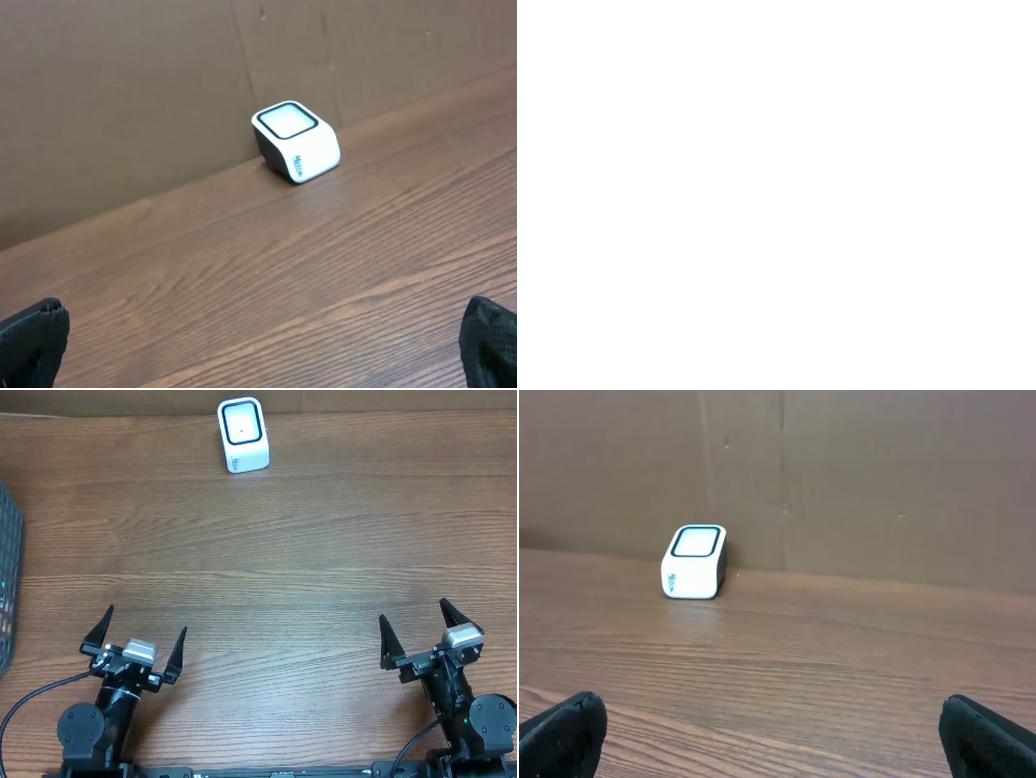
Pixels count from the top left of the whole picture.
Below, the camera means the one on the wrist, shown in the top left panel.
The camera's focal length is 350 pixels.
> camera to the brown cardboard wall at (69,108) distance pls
~543 millimetres
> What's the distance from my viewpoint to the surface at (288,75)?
~601 millimetres
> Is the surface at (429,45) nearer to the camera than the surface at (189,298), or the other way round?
The surface at (189,298)
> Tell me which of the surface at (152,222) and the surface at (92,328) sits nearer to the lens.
The surface at (92,328)
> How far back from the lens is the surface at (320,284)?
~337 millimetres
